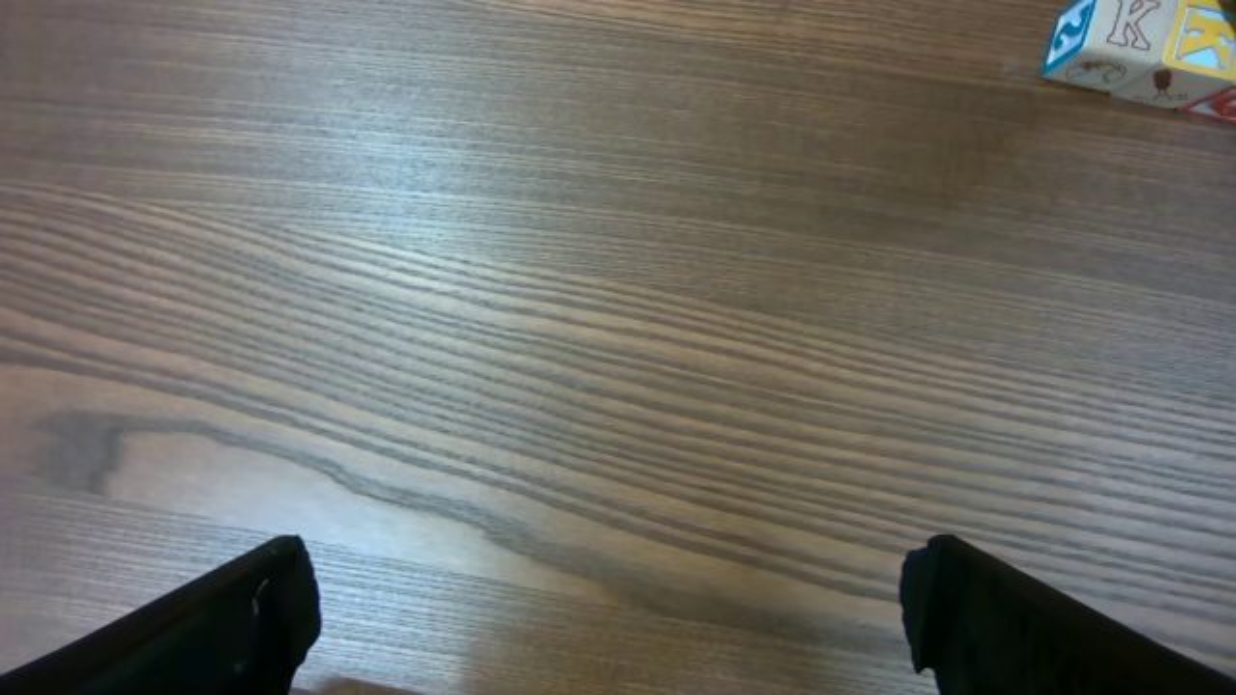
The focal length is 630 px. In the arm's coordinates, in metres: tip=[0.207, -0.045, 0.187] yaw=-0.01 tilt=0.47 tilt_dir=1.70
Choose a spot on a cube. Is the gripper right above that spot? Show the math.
Cube: at (1109, 37)
Spot straight below the gripper: (646, 425)
Error right in the picture ≈ 0.185 m
Error up in the picture ≈ 0.163 m
Picture right, in the arm's axes = (cos(yaw), sin(yaw)) = (cos(-0.01), sin(-0.01)) = (1.000, -0.010)
Picture up, in the arm's axes = (-sin(yaw), cos(yaw)) = (0.010, 1.000)
Move = error right × picture right + error up × picture up = 0.185 × (1.000, -0.010) + 0.163 × (0.010, 1.000) = (0.187, 0.161) m
Target = tip + move = (0.207, -0.045) + (0.187, 0.161) = (0.394, 0.116) m
Length of the move = √(0.187² + 0.161²) = 0.247 m
Lined up (within 0.02 m)? 0.247 ≥ 0.02, so no
